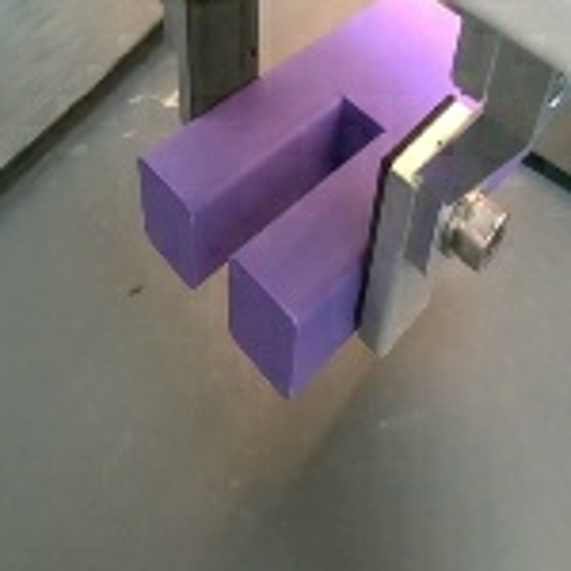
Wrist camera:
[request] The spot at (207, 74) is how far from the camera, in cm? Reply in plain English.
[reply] The depth of the spot at (207, 74) is 15.3 cm.
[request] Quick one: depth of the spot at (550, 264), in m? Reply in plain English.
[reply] The z-distance from the camera to the spot at (550, 264) is 0.238 m.
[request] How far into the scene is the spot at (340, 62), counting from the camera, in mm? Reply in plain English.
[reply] The estimated depth of the spot at (340, 62) from the camera is 170 mm.
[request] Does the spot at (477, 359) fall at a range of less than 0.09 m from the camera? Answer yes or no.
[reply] no
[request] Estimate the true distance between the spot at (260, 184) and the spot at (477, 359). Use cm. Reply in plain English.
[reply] The direct distance between the spot at (260, 184) and the spot at (477, 359) works out to 10.9 cm.
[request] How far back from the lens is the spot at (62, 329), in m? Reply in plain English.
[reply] The estimated depth of the spot at (62, 329) from the camera is 0.222 m.
